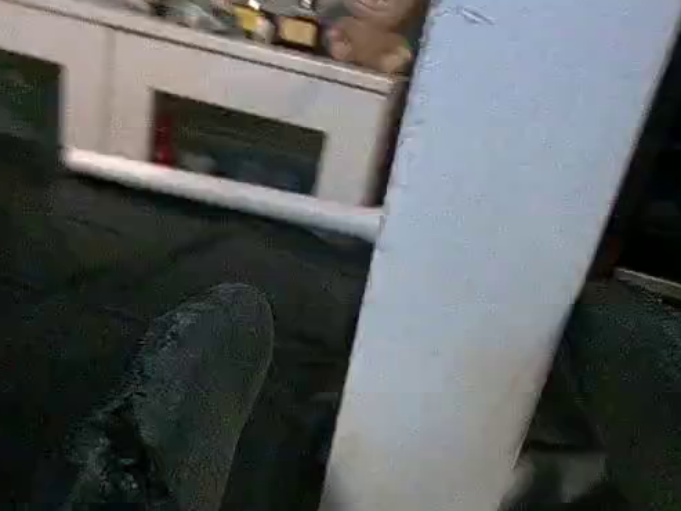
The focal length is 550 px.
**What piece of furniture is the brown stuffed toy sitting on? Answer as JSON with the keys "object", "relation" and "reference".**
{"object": "brown stuffed toy", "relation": "on", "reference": "white cabinet"}

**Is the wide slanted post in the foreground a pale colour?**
Yes, the wide slanted post is pale.

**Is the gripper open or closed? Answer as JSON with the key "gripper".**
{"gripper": "open"}

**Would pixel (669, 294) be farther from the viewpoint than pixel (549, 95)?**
yes

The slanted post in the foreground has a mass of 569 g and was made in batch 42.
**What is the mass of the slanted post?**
The slanted post has a mass of 569 g.

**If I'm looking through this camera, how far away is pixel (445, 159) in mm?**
86 mm

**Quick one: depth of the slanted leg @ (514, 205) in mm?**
86 mm

